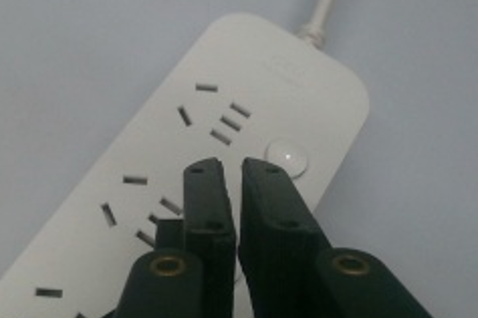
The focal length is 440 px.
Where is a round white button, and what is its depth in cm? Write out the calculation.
Location: (285, 153)
Edges: (271, 145), (306, 169)
Span in the image = sqrt((306 - 271)^2 + (169 - 145)^2) = 42 px
Actual span: about 1.4 cm
Distance from the camera = focal length * actual span / span in the image = 440 * 1.4 / 42 = 14.7 cm
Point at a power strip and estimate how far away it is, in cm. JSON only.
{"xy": [259, 99], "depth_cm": 15.3}
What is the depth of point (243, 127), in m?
0.149
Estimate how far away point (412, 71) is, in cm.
20.3
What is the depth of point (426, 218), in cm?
17.8
